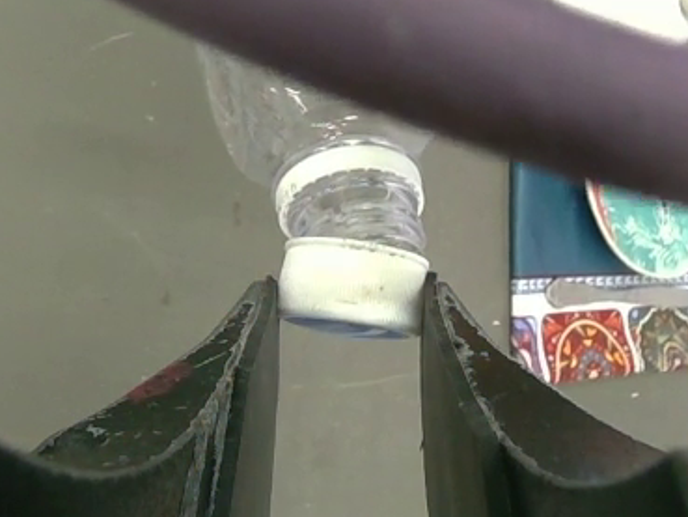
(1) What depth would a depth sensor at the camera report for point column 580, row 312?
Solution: It's roughly 629 mm from the lens.
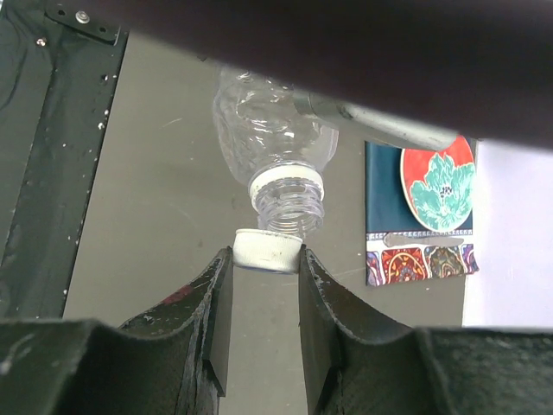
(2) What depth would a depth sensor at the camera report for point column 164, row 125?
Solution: It's roughly 416 mm from the lens.
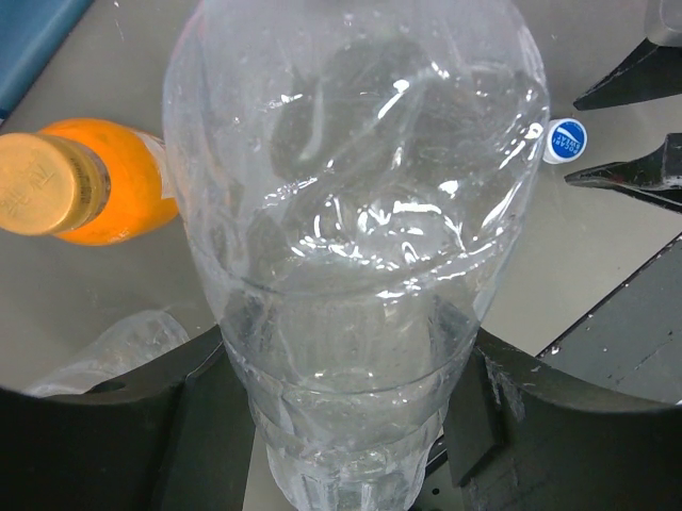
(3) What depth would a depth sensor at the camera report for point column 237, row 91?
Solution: It's roughly 178 mm from the lens.
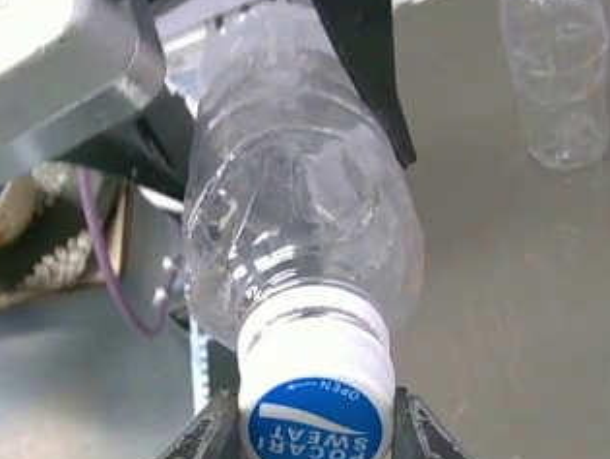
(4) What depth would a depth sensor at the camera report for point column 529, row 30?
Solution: It's roughly 469 mm from the lens.
